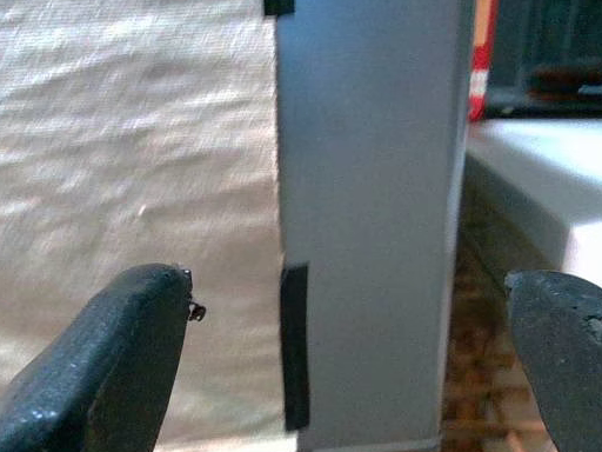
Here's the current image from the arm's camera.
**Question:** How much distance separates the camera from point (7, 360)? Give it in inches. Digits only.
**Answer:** 11.8

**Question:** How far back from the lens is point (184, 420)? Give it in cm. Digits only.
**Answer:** 31.2

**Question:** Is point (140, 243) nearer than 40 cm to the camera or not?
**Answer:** yes

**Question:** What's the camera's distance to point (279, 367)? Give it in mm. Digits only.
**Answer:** 298

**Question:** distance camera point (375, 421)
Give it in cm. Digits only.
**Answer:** 31.6

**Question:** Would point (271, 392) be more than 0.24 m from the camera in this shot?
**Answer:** yes

